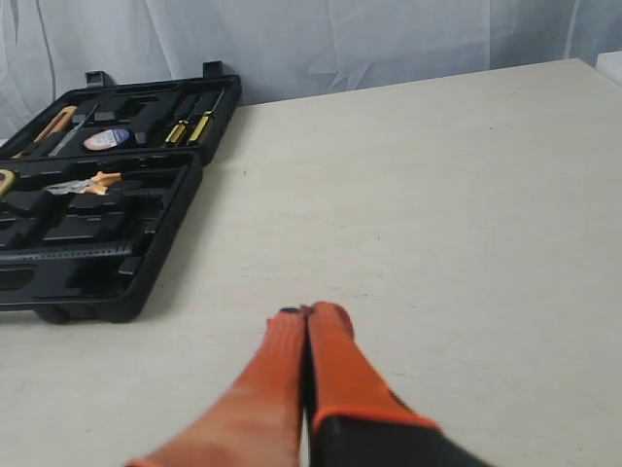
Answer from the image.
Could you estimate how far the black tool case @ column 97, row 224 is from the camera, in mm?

About 431mm.

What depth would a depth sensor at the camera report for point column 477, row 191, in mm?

The camera is 434mm from point column 477, row 191.

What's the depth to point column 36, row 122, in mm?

The camera is 642mm from point column 36, row 122.

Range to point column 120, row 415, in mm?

Maybe 302mm.

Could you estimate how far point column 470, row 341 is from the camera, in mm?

The camera is 308mm from point column 470, row 341.

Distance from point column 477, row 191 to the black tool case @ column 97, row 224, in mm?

342mm

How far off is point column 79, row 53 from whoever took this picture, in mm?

Close to 696mm.

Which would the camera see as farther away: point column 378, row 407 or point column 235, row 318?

Point column 235, row 318 is the more distant one.

